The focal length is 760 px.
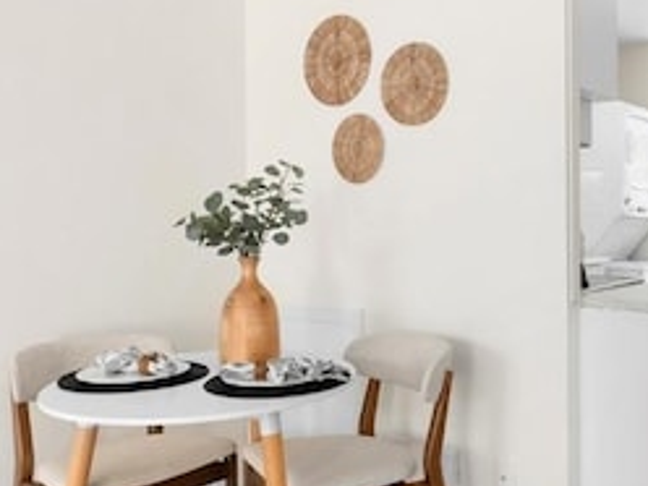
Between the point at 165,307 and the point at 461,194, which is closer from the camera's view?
the point at 461,194

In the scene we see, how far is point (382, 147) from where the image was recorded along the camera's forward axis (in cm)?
290

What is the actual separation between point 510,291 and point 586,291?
260 mm

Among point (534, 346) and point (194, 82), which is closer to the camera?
point (534, 346)

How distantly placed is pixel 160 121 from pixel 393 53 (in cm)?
96

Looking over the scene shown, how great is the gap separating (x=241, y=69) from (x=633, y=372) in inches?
82.9

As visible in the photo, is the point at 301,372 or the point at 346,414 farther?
the point at 346,414

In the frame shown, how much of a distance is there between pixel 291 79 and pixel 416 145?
0.74 meters

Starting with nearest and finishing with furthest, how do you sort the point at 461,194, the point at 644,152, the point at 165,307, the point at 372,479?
the point at 372,479 < the point at 461,194 < the point at 165,307 < the point at 644,152

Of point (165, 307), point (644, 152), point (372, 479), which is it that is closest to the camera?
point (372, 479)

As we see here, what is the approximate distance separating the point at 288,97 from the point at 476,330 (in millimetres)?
1302

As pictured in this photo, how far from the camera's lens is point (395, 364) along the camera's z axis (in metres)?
2.56

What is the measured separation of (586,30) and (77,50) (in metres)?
1.80

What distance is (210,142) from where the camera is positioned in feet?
10.9

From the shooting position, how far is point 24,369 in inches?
102

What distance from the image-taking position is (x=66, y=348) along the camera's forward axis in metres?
2.77

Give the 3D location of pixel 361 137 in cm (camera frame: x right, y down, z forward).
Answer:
(16, -41, 297)

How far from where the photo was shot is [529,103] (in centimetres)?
243

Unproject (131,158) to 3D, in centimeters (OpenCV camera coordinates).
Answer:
(-68, -33, 310)

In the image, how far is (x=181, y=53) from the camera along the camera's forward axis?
3235 mm

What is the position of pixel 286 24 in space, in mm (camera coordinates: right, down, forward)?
(-133, -918, 3277)

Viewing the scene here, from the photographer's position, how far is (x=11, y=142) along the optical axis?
2.82 m

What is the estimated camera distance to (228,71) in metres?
3.39
